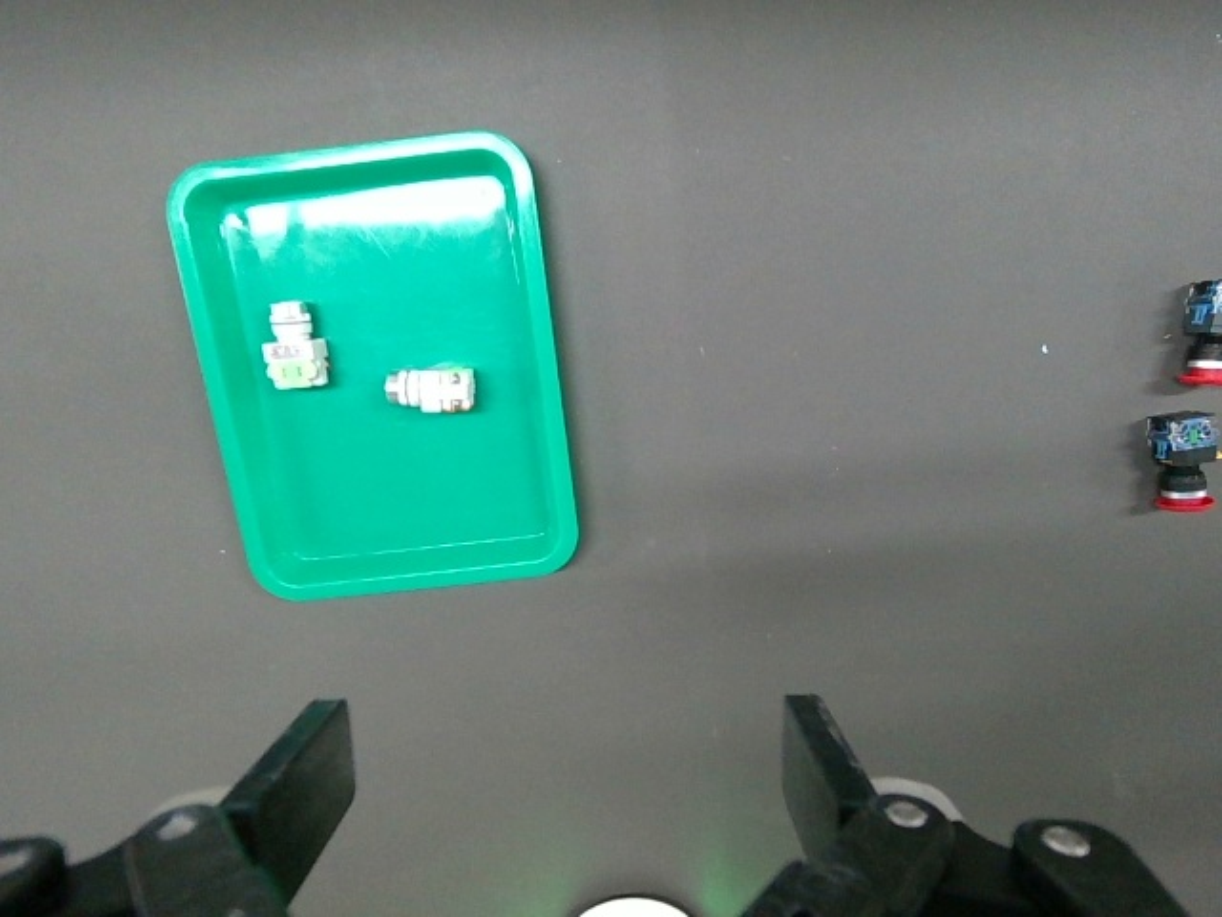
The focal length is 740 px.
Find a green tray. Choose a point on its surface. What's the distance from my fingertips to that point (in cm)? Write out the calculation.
Where the fingertips would meet: pixel (570, 746), depth ≈ 16.4 cm
Green tray: pixel (409, 243), depth ≈ 55.8 cm
Forward = object depth - fingertip depth = 55.8 - 16.4 = 39.4 cm
Right of the fingertips ≈ -14.6 cm
Down from the fingertips ≈ -23.1 cm
Straight-line distance = sqrt(forward^2 + right^2 + down^2) = sqrt(39.4^2 + (-14.6)^2 + (-23.1)^2) = 47.9 cm
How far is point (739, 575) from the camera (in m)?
0.62
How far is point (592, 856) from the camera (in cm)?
68.5
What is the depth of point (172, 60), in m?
0.53
